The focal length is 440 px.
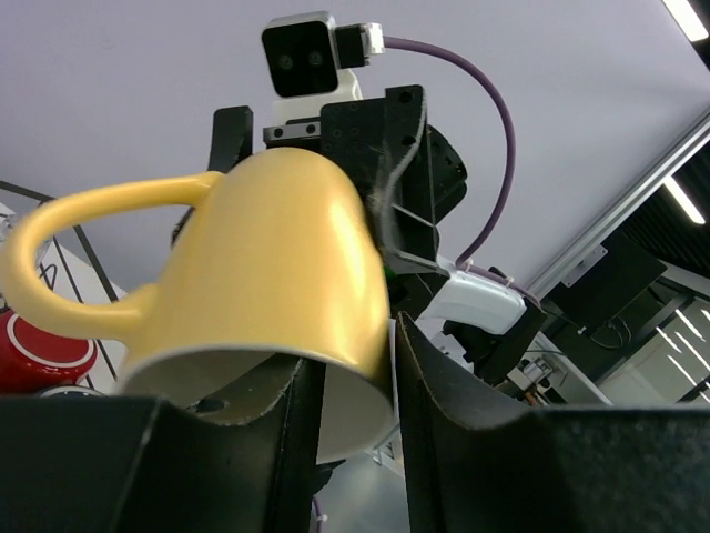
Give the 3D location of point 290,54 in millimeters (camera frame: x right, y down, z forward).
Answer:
(-42, -126, 256)

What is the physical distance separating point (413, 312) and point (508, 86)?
527 mm

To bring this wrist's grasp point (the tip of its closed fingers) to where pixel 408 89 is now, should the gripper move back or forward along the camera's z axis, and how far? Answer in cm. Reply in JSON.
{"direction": "forward", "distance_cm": 8.1}

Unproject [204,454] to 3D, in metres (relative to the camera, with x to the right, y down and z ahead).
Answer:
(-0.016, 0.020, 0.045)

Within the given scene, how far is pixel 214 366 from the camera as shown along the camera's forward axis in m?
0.131

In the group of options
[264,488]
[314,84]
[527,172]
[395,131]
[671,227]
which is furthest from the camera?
[671,227]

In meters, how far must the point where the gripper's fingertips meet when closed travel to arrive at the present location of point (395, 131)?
0.113

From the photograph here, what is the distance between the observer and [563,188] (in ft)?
2.553

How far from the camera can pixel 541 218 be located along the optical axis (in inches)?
31.16

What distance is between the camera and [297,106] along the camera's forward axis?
0.888 ft

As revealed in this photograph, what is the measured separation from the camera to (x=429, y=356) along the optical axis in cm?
10.3

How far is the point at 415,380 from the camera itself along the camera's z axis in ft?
0.302

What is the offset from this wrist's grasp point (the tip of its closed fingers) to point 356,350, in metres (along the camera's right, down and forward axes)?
(0.000, 0.002, -0.037)

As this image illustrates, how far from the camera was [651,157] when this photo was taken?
776 millimetres

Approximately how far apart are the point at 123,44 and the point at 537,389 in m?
1.063

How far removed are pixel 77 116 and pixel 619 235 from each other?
1045 mm

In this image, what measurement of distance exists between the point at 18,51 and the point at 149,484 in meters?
0.854

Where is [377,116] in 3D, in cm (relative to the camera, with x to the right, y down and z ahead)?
(0.9, -8.5, 24.3)

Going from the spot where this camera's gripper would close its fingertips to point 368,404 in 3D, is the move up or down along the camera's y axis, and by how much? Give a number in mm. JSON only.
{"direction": "down", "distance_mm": 22}

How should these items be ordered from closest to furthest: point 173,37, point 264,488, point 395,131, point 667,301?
1. point 264,488
2. point 395,131
3. point 173,37
4. point 667,301

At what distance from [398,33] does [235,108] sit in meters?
0.526

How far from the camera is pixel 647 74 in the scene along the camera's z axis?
0.732 m

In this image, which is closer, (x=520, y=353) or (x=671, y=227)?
(x=520, y=353)

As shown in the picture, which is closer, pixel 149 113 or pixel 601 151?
pixel 149 113

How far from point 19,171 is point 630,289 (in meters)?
1.159

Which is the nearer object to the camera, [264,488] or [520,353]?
[264,488]

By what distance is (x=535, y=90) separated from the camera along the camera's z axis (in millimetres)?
722
